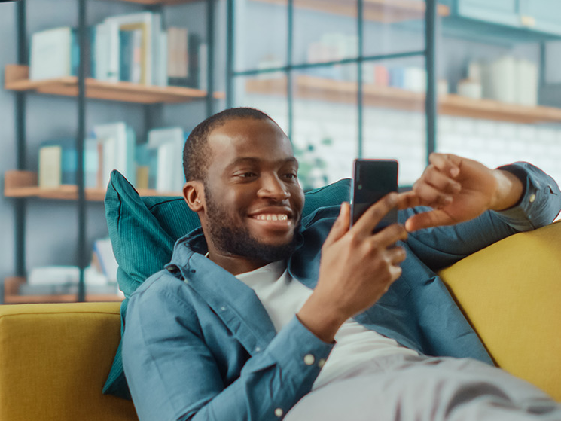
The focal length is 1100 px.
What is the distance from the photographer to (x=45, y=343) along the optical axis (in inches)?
66.3

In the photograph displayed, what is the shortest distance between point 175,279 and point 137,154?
2786 mm

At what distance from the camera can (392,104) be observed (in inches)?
166

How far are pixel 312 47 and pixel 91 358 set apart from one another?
286 cm

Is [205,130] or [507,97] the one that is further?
[507,97]

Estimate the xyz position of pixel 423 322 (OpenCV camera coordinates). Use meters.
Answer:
(0.23, 0.18, 1.74)

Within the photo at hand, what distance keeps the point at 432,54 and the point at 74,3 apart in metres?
1.48

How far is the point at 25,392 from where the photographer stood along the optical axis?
5.42ft

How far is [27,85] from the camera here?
418 centimetres

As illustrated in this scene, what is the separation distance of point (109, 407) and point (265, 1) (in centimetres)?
302

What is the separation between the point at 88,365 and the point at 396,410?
2.23 ft

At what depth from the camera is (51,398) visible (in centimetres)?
168

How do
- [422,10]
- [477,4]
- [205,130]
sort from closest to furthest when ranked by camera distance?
[205,130] → [422,10] → [477,4]

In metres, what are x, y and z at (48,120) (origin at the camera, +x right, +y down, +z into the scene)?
(-0.92, -0.36, 4.37)

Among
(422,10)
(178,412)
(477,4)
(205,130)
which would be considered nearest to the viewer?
(178,412)

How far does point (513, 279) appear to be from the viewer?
1688 mm

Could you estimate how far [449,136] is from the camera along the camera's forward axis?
18.0 ft

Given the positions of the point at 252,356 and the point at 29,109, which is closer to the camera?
the point at 252,356

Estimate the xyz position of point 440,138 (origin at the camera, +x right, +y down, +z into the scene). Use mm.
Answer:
(795, -354, 5445)

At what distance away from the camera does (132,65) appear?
4.33 m

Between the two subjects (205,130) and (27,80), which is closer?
(205,130)

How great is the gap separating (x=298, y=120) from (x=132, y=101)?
726mm

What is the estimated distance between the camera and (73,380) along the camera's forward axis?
5.60ft
